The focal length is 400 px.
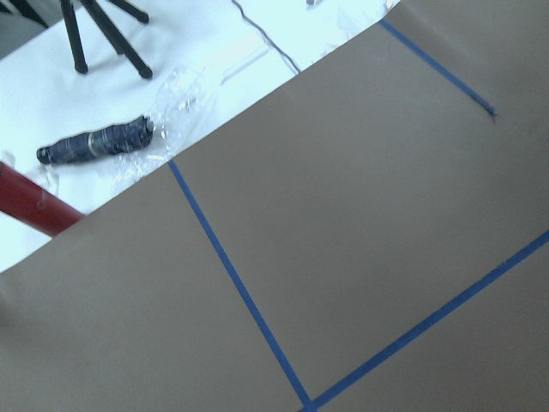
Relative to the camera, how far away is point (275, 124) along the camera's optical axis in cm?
66.9

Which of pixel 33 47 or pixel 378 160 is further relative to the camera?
pixel 33 47

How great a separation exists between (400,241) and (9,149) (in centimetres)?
90.9

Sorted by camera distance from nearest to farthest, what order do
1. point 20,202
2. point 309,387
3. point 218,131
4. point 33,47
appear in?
point 309,387 → point 20,202 → point 218,131 → point 33,47

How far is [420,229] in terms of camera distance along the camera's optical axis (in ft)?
1.711

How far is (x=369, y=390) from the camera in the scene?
437mm

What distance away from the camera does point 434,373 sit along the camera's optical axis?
1.421 ft

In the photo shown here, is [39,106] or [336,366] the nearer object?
[336,366]

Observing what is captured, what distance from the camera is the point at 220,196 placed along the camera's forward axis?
24.27 inches

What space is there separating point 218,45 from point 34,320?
726 mm

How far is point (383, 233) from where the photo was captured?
529mm

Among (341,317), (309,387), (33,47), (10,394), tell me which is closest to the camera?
(309,387)

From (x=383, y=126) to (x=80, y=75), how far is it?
2.681 feet

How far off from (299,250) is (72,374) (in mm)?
338

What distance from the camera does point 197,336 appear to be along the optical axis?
1.672 feet

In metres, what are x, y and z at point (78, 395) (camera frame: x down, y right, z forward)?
(0.236, -0.248, 0.501)

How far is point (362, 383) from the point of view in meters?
0.443

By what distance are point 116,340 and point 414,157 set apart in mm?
485

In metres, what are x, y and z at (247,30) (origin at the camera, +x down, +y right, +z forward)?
(-0.441, -0.068, 0.989)

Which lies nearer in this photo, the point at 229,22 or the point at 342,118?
the point at 342,118

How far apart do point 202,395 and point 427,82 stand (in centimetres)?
56.7

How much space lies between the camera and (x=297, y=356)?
472mm

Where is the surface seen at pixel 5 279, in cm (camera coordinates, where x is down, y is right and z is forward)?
(11.0, -41.8, 61.7)
